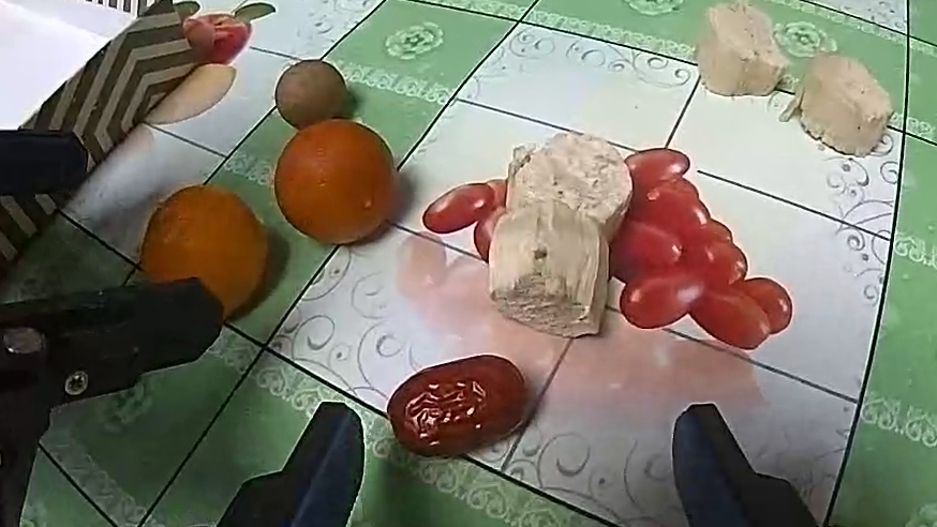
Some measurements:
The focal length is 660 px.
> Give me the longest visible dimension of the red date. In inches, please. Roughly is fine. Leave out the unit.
1
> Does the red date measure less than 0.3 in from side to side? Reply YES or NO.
NO
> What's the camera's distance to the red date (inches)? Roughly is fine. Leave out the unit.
5
